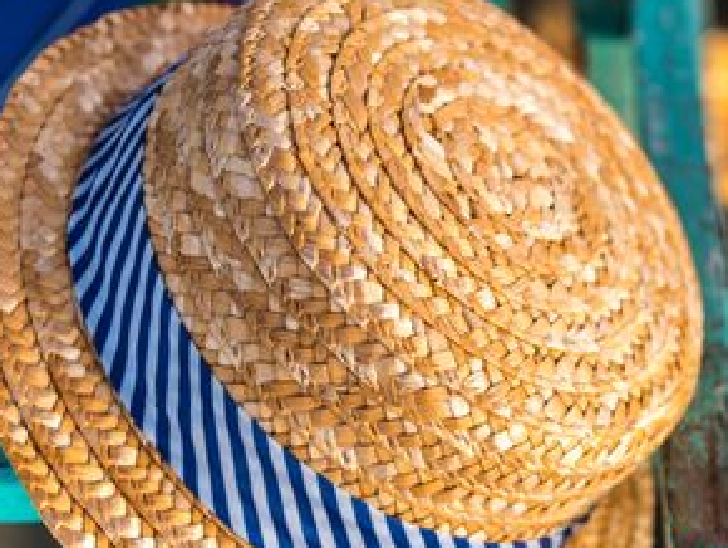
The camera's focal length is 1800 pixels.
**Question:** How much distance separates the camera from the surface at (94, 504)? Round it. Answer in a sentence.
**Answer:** From the look of it, the surface at (94, 504) is 0.58m from the camera.

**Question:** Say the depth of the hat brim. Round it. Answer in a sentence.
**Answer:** In this image, the depth of the hat brim is roughly 0.59m.

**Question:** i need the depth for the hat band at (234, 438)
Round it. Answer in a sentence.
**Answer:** The distance from the camera to the hat band at (234, 438) is 0.58m.

